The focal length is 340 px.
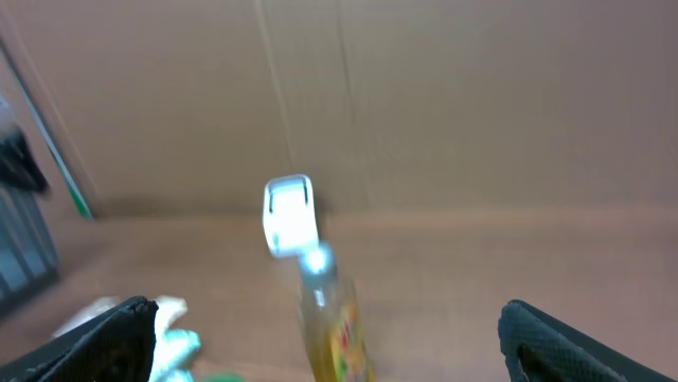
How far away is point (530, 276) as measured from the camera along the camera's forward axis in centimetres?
44.5

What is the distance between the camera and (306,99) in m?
0.641

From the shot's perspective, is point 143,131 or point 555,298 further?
point 143,131

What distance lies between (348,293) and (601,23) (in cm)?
50.9

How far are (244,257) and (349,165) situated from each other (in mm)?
261

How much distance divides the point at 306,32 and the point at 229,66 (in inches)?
6.86

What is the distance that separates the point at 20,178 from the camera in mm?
371

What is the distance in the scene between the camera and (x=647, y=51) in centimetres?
46.9

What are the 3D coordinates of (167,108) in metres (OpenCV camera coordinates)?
(-0.370, -0.176, 0.752)

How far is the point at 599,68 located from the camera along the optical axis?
1.615ft

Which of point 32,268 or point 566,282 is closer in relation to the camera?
point 566,282

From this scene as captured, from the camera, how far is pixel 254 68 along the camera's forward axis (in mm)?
647

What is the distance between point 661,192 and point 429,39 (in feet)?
1.428

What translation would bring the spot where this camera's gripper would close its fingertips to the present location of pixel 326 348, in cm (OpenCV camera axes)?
(-0.7, 9.8, 19.1)

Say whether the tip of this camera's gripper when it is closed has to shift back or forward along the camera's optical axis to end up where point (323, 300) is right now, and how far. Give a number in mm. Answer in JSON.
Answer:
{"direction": "forward", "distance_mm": 184}

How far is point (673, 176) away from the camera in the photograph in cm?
52.0

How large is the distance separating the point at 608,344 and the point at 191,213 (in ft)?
2.731

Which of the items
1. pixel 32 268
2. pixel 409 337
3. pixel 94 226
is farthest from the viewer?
pixel 94 226

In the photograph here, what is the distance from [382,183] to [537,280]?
311mm

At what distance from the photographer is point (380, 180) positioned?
2.179 feet

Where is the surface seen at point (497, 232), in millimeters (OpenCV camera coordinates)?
(260, 71, 551)

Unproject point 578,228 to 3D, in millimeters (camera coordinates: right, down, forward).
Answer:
(371, 61, 520)

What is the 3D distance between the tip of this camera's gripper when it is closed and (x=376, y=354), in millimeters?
322

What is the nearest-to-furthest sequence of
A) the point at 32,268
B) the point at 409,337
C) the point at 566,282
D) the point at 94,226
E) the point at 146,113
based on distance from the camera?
the point at 409,337, the point at 566,282, the point at 32,268, the point at 146,113, the point at 94,226

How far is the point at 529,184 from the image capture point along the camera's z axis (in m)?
0.585

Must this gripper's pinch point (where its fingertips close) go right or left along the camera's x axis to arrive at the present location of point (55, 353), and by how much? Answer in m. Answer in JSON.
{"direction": "left", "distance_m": 0.052}

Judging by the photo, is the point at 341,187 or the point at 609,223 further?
the point at 341,187
